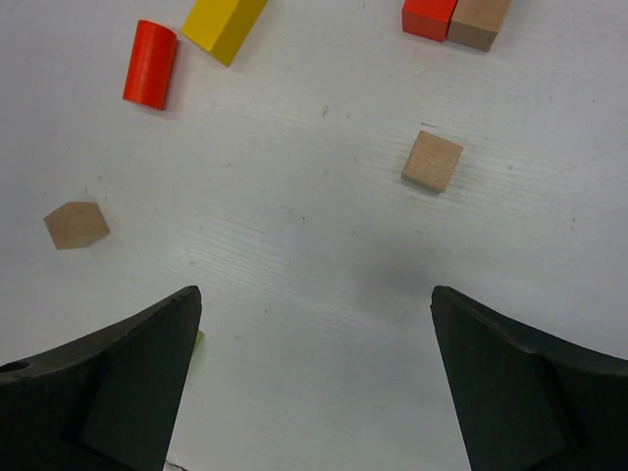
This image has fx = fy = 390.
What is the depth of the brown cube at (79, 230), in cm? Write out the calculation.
True span ~ 3.2 cm
Edges: (66, 204), (87, 246)
Span in pixels = sqrt((87 - 66)**2 + (246 - 204)**2) = 47 px
Depth = focal length * true span / span in pixels = 390 * 3.2 / 47 = 26.6 cm
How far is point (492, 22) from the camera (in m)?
0.191
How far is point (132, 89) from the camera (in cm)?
24.0
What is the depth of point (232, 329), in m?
0.257
